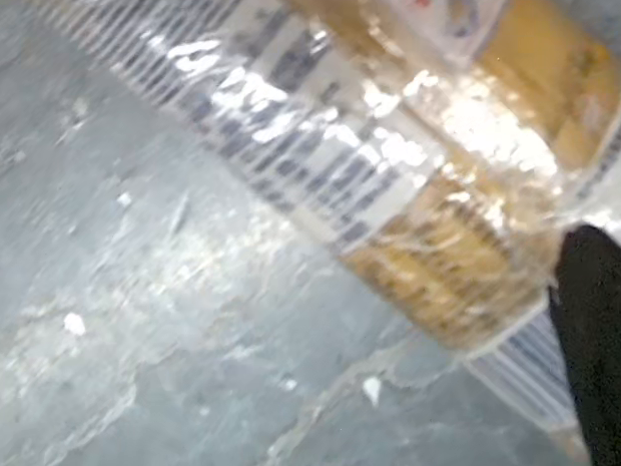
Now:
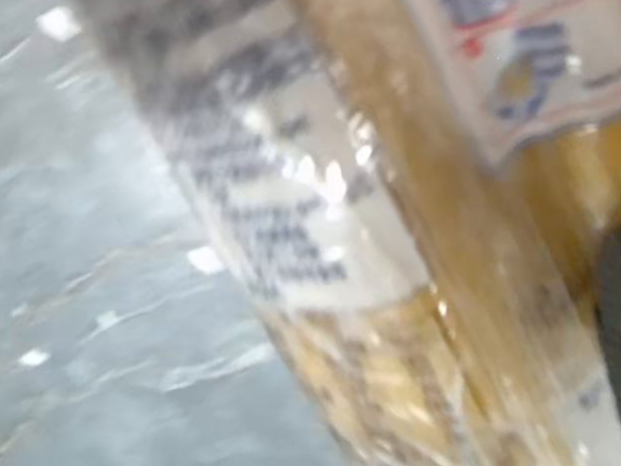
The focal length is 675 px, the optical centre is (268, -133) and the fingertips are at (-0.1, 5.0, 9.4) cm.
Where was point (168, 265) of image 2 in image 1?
[42, 339]
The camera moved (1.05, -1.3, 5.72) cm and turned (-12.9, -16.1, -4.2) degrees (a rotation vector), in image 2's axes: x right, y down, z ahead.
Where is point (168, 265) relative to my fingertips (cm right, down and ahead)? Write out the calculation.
In image 1: (42, 339)
Lens distortion: small
Without the rotation = (42, 339) rotated by (12.9, 16.1, 4.2) degrees = (230, 115)
Shift in y = 115 − 265 = -150 px
Pixels from centre = 115 − (-133) = 248 px
Depth = (focal length × move down − pixels from centre × move ahead) / shift = (675 × (-1.3) − 248 × 5.72) / (-150) = (-877.5 − 1418.56) / (-150) = -2296.06 / (-150) = 15.3 cm
Right of the camera ≈ -2.2 cm
Down from the camera ≈ 8.5 cm
From the fingertips = (right, down, depth) − fingertips = (-2.2, 8.5, 15.3) − (-0.1, 5.0, 9.4) = (-2.1, 3.5, 5.9) cm
Would the fingertips close on that exact spot? no
